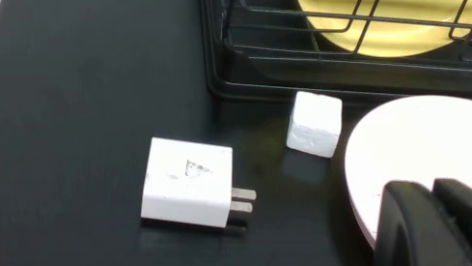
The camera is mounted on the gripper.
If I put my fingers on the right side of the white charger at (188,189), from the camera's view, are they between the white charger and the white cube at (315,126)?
yes

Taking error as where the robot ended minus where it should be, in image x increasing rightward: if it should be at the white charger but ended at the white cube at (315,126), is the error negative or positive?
positive

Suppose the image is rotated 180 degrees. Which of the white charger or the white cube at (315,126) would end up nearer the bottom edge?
the white cube

